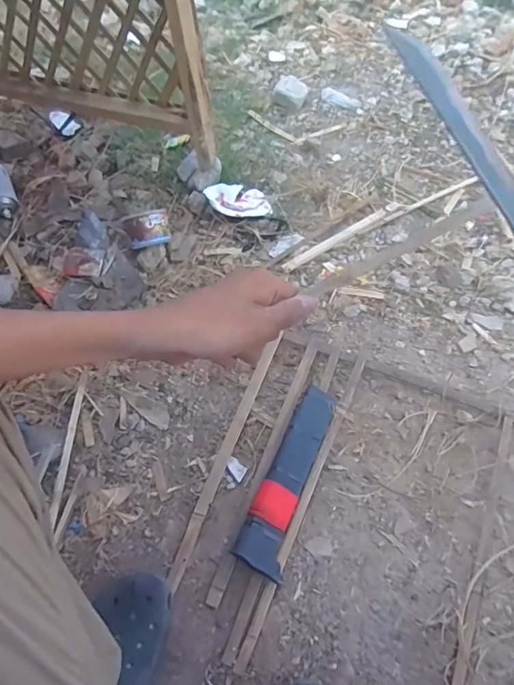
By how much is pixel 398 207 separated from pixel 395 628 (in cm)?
85.7

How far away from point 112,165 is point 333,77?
71.2 centimetres

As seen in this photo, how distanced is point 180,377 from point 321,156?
2.349 feet

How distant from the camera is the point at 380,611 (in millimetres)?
641

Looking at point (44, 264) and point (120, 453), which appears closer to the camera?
point (120, 453)

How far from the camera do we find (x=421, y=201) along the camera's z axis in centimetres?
110.2

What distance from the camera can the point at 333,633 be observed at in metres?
0.63

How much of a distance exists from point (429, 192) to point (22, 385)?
0.99 m

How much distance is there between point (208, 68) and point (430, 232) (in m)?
0.94

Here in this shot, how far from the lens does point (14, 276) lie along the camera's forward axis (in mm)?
1018

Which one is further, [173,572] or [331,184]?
[331,184]

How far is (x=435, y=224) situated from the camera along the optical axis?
1.06 metres

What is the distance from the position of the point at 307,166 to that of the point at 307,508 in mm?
841

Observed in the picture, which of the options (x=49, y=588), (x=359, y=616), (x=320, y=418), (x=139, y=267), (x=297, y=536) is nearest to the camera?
(x=49, y=588)

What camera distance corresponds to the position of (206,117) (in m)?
1.01

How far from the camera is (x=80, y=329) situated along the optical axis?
327 mm

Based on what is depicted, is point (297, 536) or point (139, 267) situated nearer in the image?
point (297, 536)

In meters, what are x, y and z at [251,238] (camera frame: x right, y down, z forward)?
(-0.013, -0.235, 1.054)

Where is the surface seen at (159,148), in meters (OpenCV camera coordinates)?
(-0.264, -0.525, 1.258)

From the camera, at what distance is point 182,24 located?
2.780ft

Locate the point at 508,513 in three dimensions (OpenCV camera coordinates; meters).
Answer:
(0.382, 0.260, 0.706)

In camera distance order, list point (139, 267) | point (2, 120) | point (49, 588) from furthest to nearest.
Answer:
1. point (2, 120)
2. point (139, 267)
3. point (49, 588)

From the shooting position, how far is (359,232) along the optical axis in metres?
1.06
